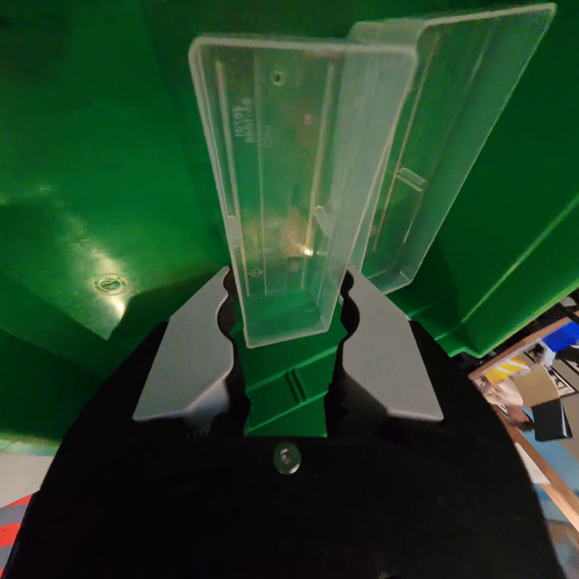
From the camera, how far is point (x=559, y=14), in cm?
8.9 centimetres
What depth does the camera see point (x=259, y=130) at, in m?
0.100 metres
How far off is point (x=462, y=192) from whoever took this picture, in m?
0.149 metres
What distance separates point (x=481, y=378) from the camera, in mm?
2443 millimetres
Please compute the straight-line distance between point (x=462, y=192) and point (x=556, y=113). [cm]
5.0 centimetres
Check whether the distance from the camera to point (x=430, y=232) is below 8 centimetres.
no
